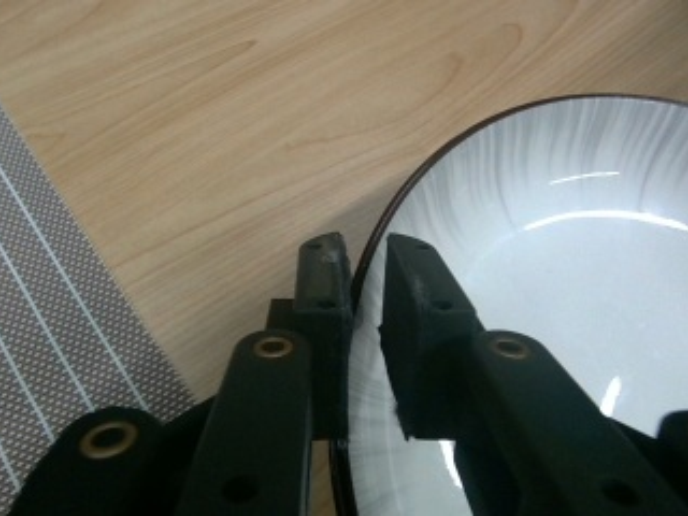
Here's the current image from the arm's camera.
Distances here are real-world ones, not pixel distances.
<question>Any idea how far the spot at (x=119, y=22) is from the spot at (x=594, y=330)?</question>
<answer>Approximately 233 millimeters</answer>
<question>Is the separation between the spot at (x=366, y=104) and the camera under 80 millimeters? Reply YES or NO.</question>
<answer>NO</answer>
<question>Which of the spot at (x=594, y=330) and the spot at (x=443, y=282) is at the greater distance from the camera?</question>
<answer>The spot at (x=594, y=330)</answer>
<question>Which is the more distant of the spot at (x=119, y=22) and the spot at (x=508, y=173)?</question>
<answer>The spot at (x=119, y=22)</answer>
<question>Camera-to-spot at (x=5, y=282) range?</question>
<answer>Approximately 148 millimeters</answer>
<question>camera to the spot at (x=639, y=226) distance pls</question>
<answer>Approximately 178 millimeters</answer>
